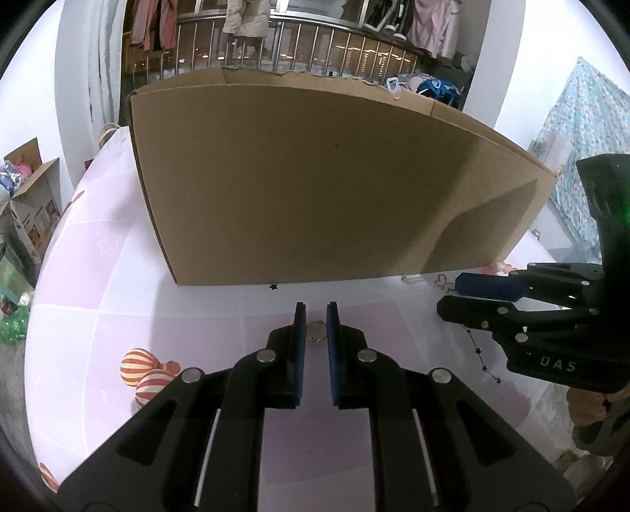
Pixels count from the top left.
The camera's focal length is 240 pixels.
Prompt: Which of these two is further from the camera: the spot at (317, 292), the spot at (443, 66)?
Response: the spot at (443, 66)

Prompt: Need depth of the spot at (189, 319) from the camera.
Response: 4.7 inches

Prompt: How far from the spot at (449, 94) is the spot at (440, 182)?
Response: 67.3 inches

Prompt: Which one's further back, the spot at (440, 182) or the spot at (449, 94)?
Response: the spot at (449, 94)

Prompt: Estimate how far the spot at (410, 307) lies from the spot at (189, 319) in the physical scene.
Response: 5.5 inches

